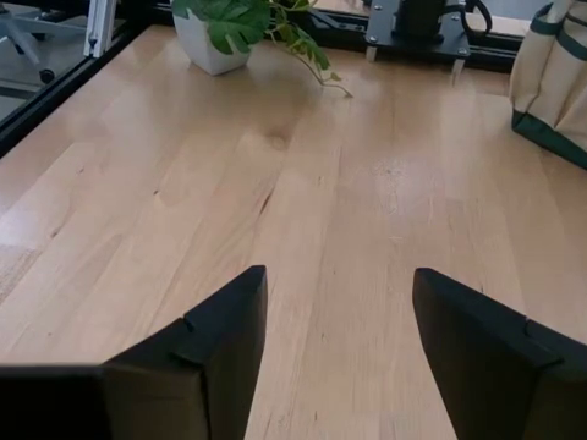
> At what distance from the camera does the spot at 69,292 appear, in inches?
around 10 inches
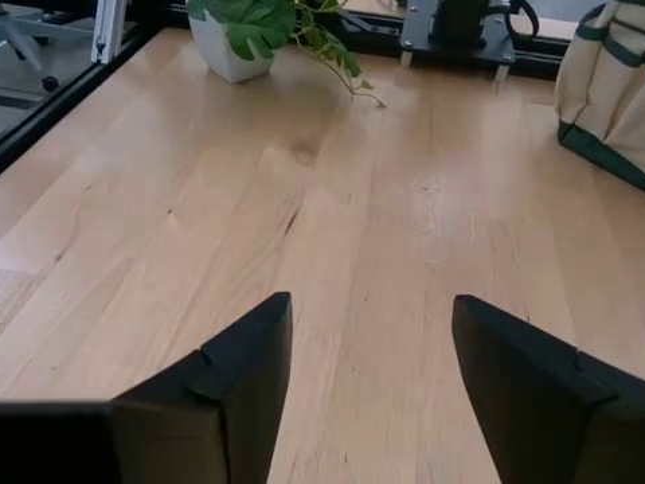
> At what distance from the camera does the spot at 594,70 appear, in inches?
around 14 inches
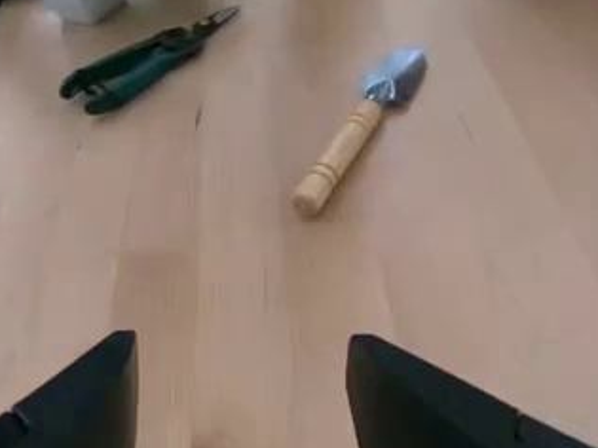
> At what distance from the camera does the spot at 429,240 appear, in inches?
around 13 inches
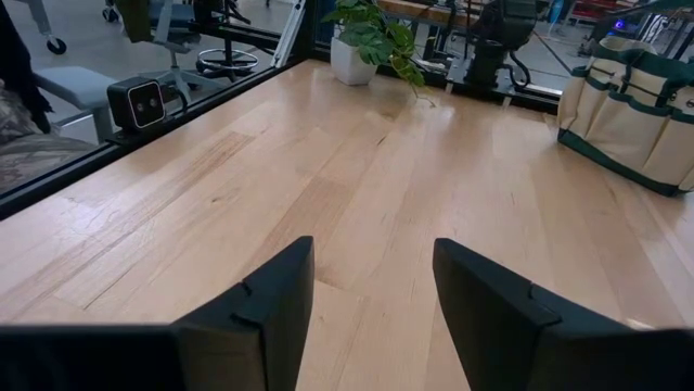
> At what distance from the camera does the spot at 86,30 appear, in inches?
around 132 inches
